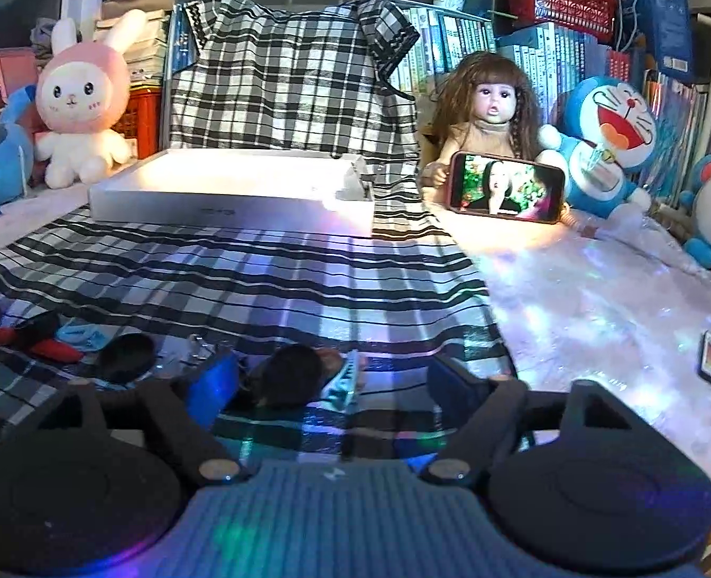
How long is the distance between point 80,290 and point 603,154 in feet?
2.166

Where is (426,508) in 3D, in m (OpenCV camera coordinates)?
(0.010, 0.032, 0.050)

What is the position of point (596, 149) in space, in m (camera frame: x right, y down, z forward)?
(0.366, -0.202, 0.487)

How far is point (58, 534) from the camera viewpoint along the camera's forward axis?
1.33 inches

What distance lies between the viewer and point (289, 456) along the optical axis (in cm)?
15.6

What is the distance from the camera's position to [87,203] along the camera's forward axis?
41.4 cm

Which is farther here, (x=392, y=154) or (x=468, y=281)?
(x=392, y=154)

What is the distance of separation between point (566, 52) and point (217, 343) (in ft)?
2.382

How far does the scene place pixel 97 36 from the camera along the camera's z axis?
509 mm

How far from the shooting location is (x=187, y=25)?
1.648 feet

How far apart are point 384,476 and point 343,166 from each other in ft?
1.761

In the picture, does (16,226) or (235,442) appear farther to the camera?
(16,226)

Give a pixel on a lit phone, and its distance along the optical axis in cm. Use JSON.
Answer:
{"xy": [507, 187], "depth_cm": 47.8}

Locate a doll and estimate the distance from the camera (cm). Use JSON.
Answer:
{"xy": [491, 104], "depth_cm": 48.0}

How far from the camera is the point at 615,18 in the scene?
1.666 feet

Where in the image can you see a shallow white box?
(235, 189)

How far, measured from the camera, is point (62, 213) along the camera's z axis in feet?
1.230

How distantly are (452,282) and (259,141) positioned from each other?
0.392 meters

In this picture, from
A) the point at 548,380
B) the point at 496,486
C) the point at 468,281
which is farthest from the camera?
the point at 468,281

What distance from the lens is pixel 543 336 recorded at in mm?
251
